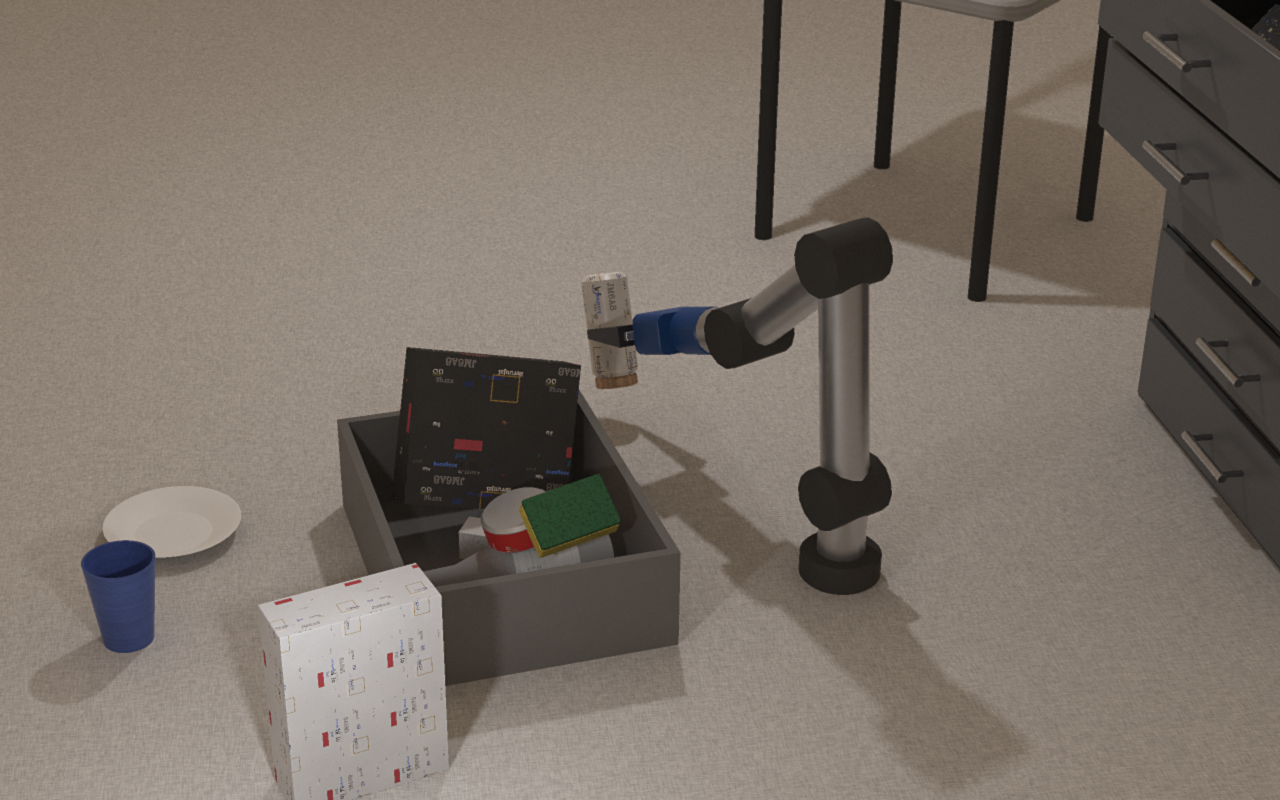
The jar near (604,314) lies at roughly 2.58 meters from the camera.
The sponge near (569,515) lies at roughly 2.21 meters from the camera.
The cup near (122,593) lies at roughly 2.14 meters from the camera.
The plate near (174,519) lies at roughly 2.43 meters from the camera.
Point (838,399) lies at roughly 2.21 meters from the camera.
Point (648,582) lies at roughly 2.16 meters from the camera.
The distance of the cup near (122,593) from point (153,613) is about 0.06 meters.
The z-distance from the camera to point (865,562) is 2.30 meters.
